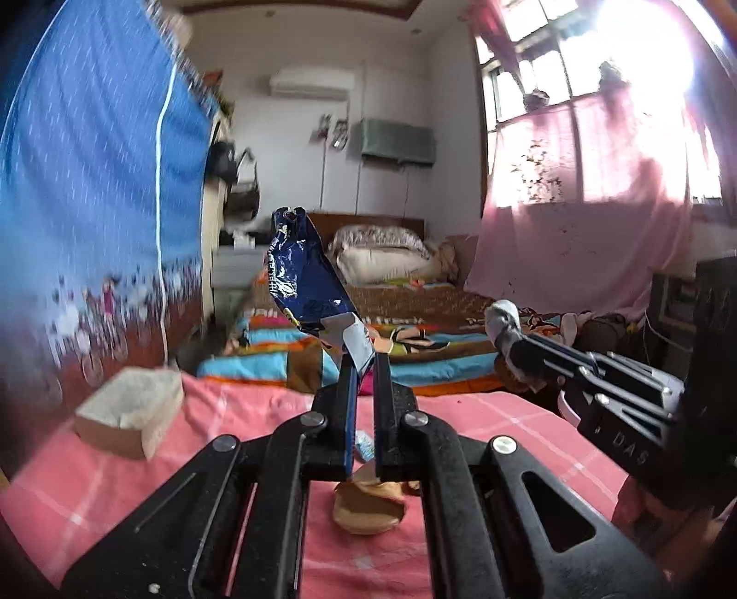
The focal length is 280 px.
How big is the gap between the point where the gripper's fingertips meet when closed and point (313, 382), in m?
0.438

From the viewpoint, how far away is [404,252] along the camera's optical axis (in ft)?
6.883

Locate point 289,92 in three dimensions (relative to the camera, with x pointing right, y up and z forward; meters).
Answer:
(-0.700, 1.905, 2.120)

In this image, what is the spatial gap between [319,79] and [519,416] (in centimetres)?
284.7

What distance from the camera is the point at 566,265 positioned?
3.782 feet

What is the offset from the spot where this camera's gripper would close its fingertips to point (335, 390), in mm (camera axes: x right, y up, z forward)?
(-9, 2, -39)

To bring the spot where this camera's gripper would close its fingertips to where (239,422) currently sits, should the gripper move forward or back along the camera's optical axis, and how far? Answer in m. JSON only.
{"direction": "forward", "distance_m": 0.115}

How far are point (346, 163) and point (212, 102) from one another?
138.2 cm

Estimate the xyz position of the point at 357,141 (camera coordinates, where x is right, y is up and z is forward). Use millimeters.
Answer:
(-52, 1445, 2411)

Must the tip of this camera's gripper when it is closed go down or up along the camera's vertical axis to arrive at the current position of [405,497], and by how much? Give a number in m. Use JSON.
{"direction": "down", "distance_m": 0.116}

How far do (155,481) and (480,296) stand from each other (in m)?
1.742

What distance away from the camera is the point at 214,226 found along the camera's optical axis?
1944mm

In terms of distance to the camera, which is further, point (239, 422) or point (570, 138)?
point (570, 138)

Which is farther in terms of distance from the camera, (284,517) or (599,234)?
(599,234)

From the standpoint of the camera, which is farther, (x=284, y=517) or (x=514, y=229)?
(x=514, y=229)

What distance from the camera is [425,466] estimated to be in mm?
60

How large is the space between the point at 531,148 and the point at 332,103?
6.182 feet

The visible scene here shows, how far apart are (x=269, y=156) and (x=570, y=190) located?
235.0 cm

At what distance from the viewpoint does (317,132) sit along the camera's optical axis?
90.93 inches

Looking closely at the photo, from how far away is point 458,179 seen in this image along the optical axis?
84.30 inches

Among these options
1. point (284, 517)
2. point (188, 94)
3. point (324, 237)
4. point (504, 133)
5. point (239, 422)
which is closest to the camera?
point (284, 517)

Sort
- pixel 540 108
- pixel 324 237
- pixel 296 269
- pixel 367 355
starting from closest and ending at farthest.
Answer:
pixel 367 355 → pixel 296 269 → pixel 540 108 → pixel 324 237

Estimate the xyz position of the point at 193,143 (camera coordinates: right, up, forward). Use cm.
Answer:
(-91.5, 81.7, 116.9)

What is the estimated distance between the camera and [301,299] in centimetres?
13.0

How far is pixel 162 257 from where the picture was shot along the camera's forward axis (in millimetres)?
938

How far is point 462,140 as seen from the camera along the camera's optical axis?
6.621 feet

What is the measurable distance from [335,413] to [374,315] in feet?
3.629
